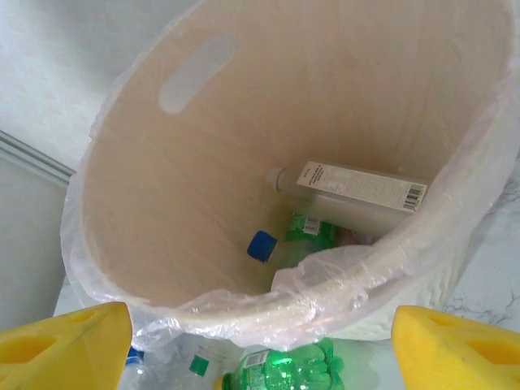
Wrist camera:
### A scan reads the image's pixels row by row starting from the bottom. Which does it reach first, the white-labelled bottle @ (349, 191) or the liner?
the liner

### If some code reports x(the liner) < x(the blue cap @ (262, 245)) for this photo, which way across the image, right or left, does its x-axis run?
left

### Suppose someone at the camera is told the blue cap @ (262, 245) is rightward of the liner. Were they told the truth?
no

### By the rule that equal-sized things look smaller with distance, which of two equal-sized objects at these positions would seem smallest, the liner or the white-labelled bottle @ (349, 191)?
the white-labelled bottle

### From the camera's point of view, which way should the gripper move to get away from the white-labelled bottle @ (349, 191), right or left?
left

